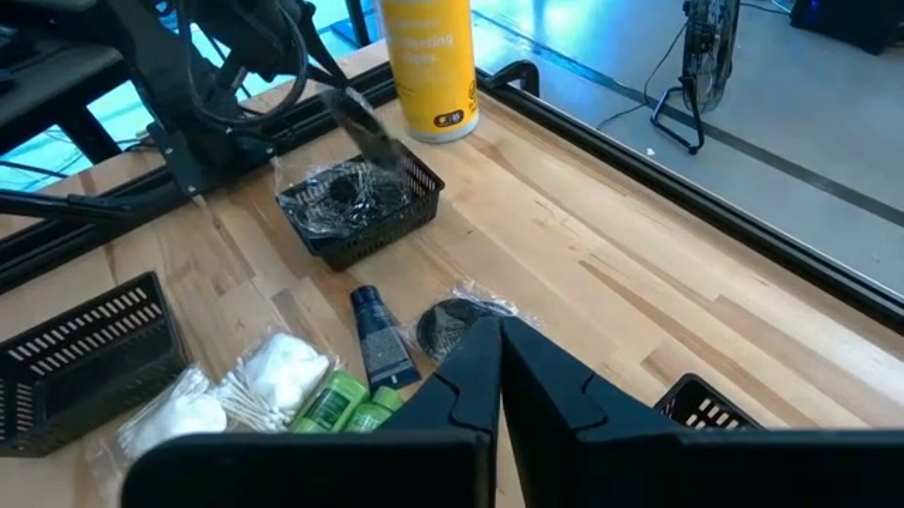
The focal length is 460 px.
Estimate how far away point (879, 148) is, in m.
1.788
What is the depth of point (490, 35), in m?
2.769
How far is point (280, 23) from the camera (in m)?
0.345
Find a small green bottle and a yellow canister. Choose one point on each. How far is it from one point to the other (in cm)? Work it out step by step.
Small green bottle: pixel (325, 416), depth ≈ 36.8 cm
Yellow canister: pixel (425, 23), depth ≈ 50.0 cm
Offset in the image plane ≈ 39.2 cm
Depth offset = 50.0 - 36.8 = 13.2 cm
Distance = √(offset in the image plane² + depth offset²) = √(39.2² + 13.2²) = 41.4 cm
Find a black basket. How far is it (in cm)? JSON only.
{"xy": [95, 360], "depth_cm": 44.5}
